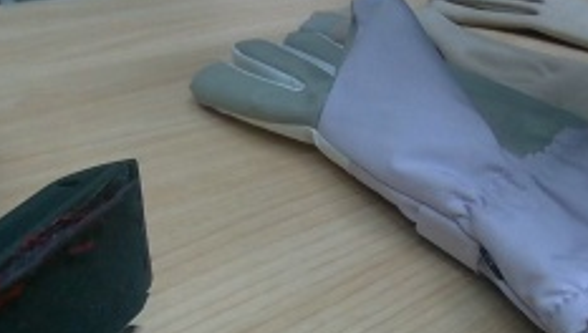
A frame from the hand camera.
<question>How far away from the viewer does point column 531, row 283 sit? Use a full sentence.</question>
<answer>The distance between the lens and point column 531, row 283 is 14.4 cm.</answer>
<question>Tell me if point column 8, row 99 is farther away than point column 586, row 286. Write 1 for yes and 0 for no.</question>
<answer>1</answer>
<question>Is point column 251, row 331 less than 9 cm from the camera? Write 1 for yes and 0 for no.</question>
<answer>0</answer>
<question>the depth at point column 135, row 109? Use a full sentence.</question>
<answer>From where the picture was taken, point column 135, row 109 is about 29.5 cm away.</answer>
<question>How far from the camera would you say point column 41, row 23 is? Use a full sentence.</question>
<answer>The distance from the camera to point column 41, row 23 is 41.2 cm.</answer>
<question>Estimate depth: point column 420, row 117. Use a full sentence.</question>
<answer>Point column 420, row 117 appears at a camera distance of 20.5 cm.</answer>
